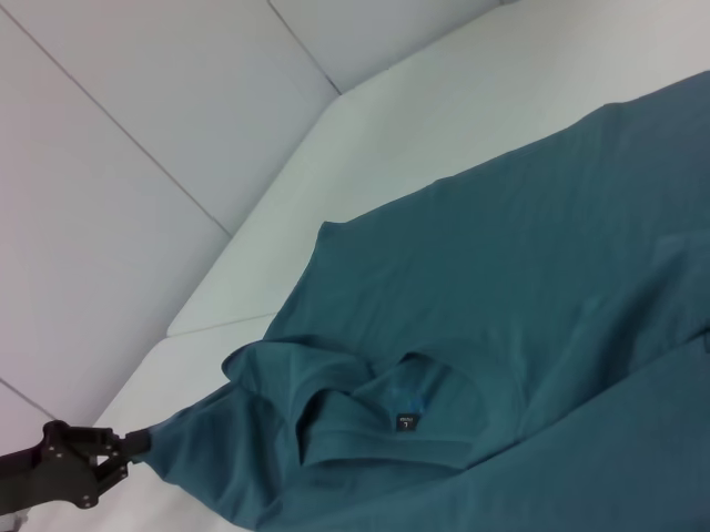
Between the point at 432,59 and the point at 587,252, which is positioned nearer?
the point at 587,252

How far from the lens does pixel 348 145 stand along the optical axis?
1.034 metres

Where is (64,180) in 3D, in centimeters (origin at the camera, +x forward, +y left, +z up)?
(95.4, 41.7, 12.6)

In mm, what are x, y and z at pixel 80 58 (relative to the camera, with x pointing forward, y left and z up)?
(973, 403, 303)

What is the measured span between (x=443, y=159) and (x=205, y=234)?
0.480 m

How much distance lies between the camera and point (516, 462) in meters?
0.378

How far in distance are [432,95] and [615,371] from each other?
0.641 m

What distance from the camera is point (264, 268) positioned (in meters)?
0.900

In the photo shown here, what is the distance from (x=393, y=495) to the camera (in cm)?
43.2

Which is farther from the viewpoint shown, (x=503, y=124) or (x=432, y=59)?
(x=432, y=59)

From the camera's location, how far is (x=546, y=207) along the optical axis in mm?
550

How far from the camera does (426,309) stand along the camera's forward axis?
1.839ft

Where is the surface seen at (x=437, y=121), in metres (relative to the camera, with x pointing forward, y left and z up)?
(0.858, -0.097, 0.189)

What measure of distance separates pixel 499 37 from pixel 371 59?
30.9 cm

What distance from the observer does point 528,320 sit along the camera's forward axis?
463mm

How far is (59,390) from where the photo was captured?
93.3 centimetres

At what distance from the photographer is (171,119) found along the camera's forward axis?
1.056 meters

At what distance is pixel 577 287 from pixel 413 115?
1.768 feet

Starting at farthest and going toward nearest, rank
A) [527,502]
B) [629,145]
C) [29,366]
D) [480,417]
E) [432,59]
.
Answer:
[432,59] → [29,366] → [629,145] → [480,417] → [527,502]

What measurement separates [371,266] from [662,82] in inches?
12.22

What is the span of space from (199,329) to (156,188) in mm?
265

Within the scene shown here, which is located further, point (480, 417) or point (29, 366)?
point (29, 366)

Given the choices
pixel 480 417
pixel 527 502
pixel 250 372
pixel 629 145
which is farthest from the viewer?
pixel 250 372
